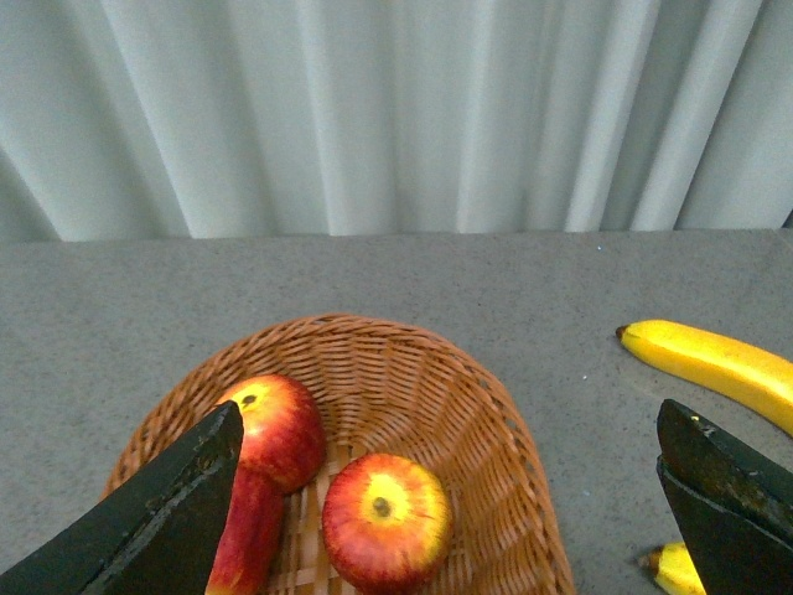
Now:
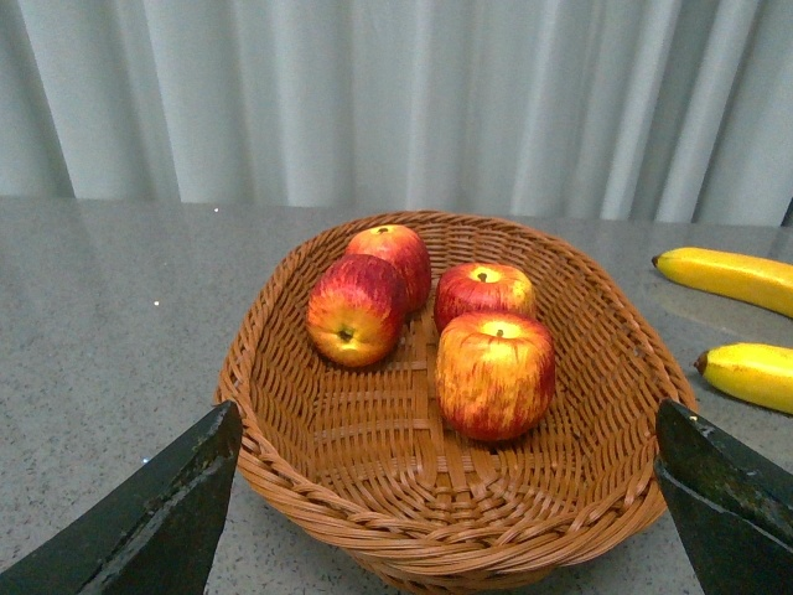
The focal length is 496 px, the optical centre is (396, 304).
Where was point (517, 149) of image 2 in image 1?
[459, 158]
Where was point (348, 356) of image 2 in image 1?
out of view
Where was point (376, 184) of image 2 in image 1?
[294, 202]
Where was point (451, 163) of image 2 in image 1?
[380, 177]
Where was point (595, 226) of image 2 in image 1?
[557, 247]
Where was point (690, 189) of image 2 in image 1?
[675, 194]
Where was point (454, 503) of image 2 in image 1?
out of view
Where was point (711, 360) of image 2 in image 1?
[662, 567]
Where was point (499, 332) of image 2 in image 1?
out of view
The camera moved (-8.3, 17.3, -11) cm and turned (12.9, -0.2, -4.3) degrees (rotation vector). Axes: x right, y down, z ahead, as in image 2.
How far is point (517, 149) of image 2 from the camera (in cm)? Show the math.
Same point in image 1: (459, 158)
Lens distortion: small
Without the rotation = (459, 158) rotated by (-12.9, 0.2, 4.3) degrees = (465, 278)
Disparity in y = 278 - 149 = 129 px
Pixels from centre = 278 - 304 = -26 px
Depth = (focal length * move down - pixels from centre * move ahead) / disparity = (496 * 17.3 - (-26) * (-11)) / 129 = (8580.8 - 286) / 129 = 8294.8 / 129 = 64.3 cm
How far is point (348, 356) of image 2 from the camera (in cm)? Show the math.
Same point in image 1: out of view, so can't triangulate
Estimated depth ~ 32.8 cm
